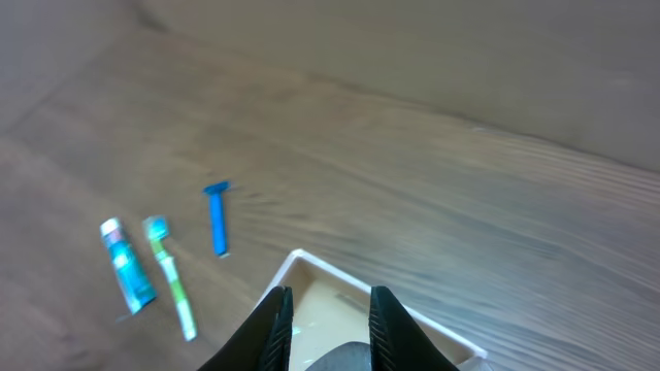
Input: From where the camera stands, is pixel (468, 25) or pixel (323, 146) closer?
Output: pixel (468, 25)
Input: From the camera's point of view, how much farther is pixel (106, 161) than pixel (447, 20) in inches?
Output: 7.1 inches
Input: Camera distance of pixel (499, 137) in inches?
Output: 19.2 inches
Input: Let me know the depth of pixel (583, 128). [inches]
Output: 16.7 inches
Input: What is the distance between the camera and pixel (396, 152) in inches?
Output: 19.8 inches
